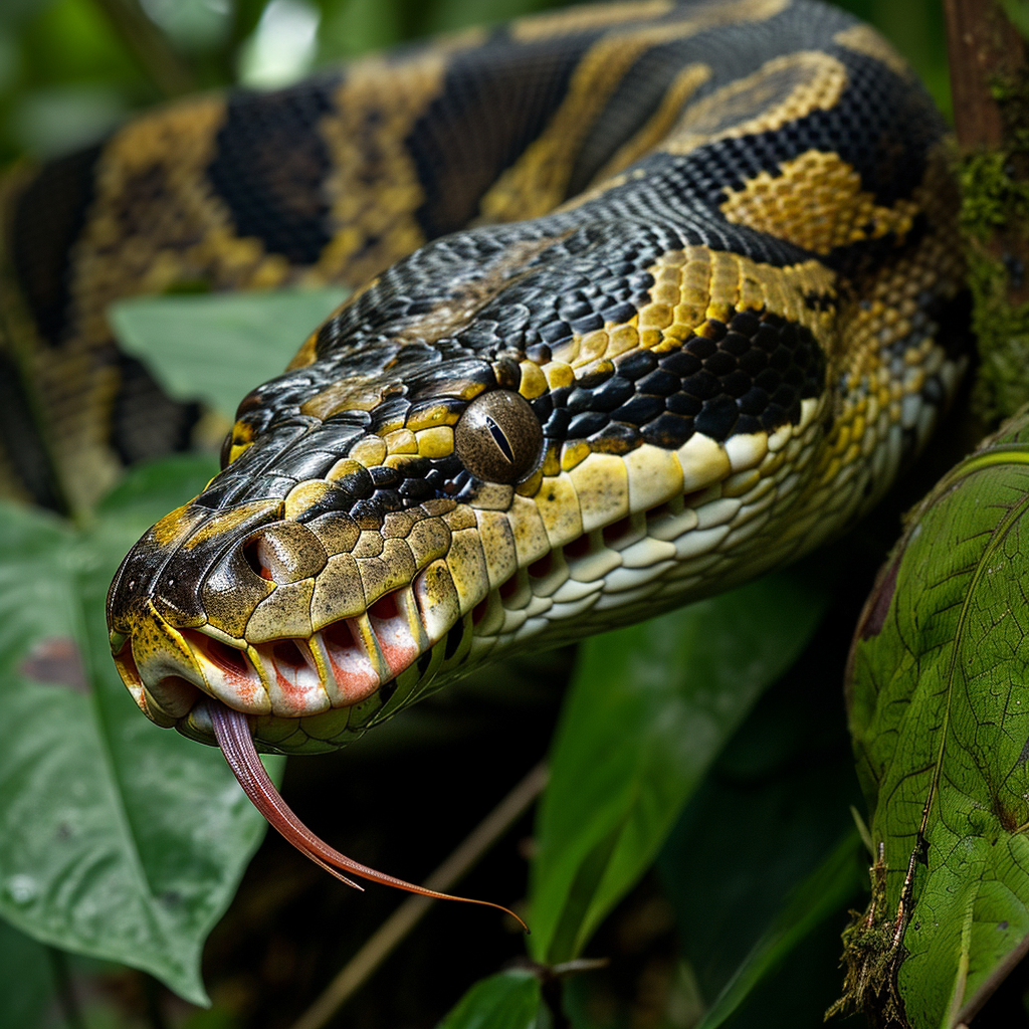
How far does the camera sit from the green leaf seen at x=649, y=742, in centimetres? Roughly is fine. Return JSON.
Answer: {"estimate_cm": 23}
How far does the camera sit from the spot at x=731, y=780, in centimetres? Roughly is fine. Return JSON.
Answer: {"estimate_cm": 24}
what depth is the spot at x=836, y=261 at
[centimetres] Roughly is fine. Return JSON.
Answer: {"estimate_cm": 23}
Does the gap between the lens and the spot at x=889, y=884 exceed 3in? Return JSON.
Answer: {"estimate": true}
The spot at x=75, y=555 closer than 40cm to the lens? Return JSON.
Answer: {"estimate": true}
